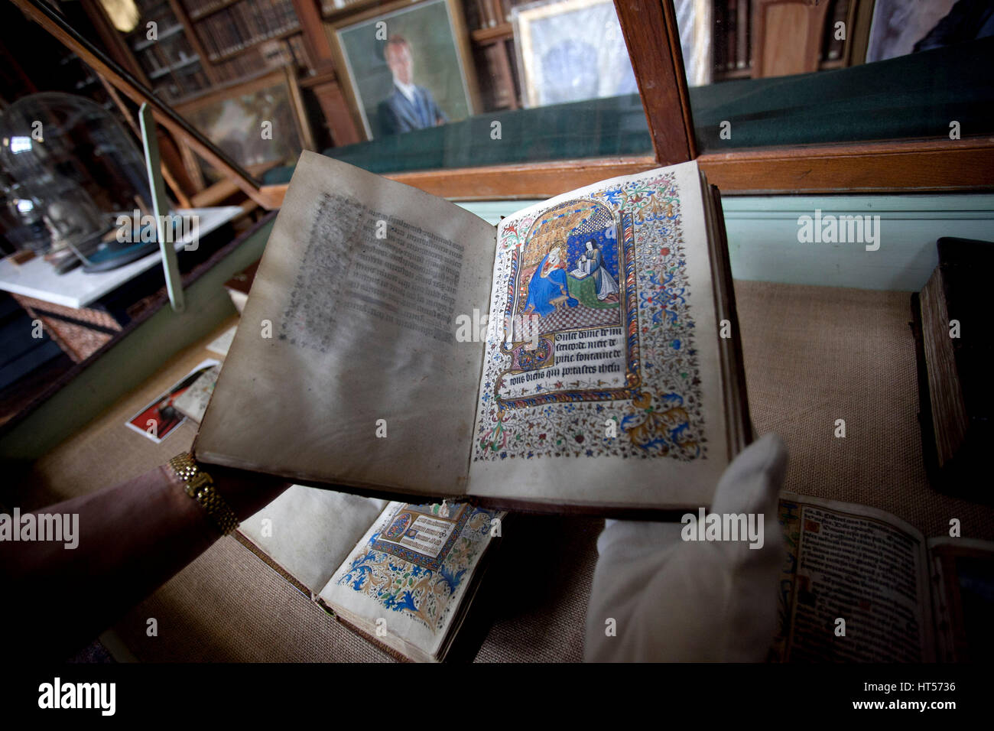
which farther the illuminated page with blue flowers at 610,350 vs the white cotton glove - The illuminated page with blue flowers
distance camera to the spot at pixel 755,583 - 0.27 m
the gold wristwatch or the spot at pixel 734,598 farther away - The gold wristwatch
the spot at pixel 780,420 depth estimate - 0.48 m
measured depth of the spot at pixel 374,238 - 0.41 m
